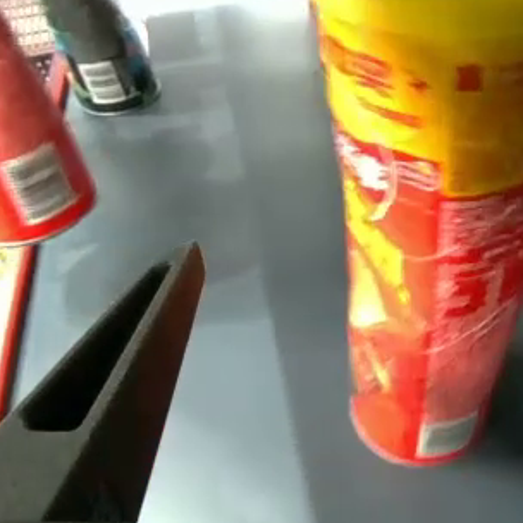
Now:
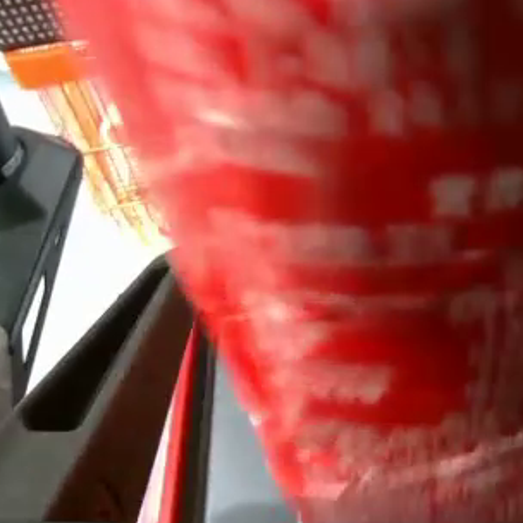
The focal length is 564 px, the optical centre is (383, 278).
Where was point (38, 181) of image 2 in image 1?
out of view
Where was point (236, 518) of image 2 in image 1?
out of view
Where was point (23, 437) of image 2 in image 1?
on the gripper
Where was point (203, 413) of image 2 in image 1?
hidden
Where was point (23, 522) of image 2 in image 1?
on the gripper
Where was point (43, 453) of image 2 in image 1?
on the gripper
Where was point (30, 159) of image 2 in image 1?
out of view
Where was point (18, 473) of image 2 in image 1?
on the gripper
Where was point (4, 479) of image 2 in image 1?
on the gripper
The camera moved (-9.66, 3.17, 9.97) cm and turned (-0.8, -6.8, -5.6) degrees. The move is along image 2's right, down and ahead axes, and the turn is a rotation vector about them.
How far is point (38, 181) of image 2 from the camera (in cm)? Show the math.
In image 1: out of view, so can't triangulate
Depth ~ 42.2 cm
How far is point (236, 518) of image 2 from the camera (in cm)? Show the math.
In image 1: out of view, so can't triangulate
Depth ~ 16.9 cm
